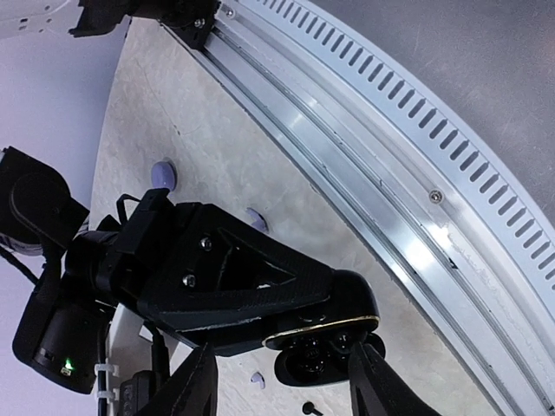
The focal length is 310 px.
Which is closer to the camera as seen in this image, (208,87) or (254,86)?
(254,86)

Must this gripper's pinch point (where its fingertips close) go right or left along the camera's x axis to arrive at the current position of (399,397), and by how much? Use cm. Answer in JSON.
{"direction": "right", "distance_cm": 2.7}

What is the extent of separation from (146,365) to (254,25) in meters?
0.31

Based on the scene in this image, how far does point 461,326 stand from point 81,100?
0.77 m

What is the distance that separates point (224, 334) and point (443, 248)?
0.569 ft

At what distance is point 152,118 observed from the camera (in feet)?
1.41

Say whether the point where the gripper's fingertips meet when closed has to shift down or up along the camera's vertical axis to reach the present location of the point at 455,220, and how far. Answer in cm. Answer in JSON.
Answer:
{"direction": "up", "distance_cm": 4.2}

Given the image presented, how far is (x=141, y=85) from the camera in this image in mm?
435

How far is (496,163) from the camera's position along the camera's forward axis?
176 millimetres

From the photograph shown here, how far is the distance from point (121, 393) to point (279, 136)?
248 millimetres

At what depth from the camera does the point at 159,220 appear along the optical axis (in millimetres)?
147

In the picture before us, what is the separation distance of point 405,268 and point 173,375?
0.21 m

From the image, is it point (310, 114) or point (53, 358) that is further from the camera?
point (310, 114)

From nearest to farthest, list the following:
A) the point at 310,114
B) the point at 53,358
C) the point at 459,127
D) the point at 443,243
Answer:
the point at 53,358 → the point at 459,127 → the point at 443,243 → the point at 310,114

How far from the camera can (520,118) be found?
15.7 cm

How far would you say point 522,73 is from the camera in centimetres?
14.8

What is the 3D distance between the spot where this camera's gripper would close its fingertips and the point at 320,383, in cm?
5.0

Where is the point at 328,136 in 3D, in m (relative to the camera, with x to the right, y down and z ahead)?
(0.043, -0.062, 0.258)

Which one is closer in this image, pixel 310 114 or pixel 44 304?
pixel 44 304

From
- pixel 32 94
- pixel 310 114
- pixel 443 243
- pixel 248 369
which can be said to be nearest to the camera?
pixel 443 243

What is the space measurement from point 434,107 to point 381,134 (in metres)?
0.05

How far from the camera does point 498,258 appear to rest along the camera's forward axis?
187 mm

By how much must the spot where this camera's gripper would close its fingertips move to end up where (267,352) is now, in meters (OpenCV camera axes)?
(-0.016, 0.142, 0.287)

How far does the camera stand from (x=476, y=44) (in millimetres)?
163

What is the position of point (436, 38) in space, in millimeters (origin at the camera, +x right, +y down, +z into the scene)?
(116, -125, 180)

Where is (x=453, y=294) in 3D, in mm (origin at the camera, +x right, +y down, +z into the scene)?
(142, 70, 216)

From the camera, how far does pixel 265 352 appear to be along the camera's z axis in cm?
38.3
